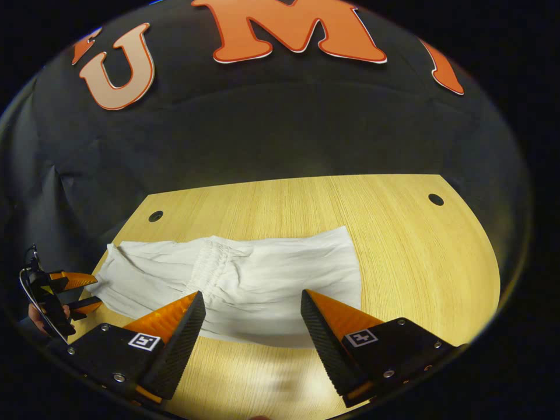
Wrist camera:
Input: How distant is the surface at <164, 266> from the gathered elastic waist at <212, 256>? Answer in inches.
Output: around 6.4 inches
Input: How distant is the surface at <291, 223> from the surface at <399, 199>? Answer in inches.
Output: around 12.1 inches
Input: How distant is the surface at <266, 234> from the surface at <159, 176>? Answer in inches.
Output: around 17.0 inches
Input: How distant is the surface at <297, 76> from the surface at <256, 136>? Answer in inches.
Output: around 7.7 inches
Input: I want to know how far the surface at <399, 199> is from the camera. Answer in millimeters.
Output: around 434 millimeters
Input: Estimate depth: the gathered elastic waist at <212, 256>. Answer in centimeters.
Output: around 28.7 centimeters
